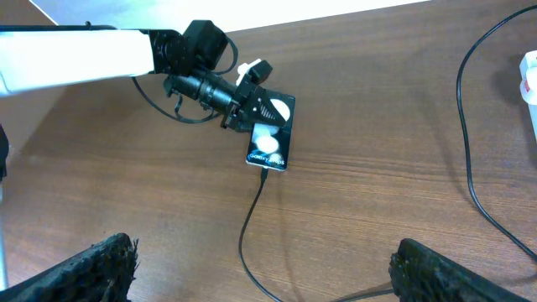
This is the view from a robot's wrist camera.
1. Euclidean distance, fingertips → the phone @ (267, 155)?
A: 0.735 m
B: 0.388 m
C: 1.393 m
B
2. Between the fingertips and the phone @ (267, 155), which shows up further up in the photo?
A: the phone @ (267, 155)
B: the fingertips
A
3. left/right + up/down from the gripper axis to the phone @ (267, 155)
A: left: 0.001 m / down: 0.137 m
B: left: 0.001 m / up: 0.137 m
A
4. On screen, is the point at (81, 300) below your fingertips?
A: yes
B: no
A
